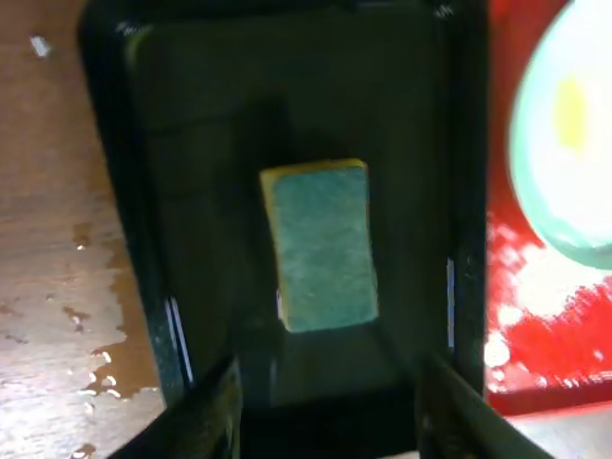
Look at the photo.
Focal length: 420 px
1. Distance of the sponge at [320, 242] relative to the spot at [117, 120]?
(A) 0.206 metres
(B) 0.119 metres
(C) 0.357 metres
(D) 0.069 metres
B
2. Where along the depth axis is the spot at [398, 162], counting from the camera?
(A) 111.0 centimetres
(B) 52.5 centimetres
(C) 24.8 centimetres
C
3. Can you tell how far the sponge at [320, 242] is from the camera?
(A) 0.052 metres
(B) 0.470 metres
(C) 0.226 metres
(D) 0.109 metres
C
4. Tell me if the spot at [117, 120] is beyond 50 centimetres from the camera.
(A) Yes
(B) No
B
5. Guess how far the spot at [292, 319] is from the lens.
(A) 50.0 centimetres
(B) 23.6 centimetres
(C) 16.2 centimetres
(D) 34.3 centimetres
B
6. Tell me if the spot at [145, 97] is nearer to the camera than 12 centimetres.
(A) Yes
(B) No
B
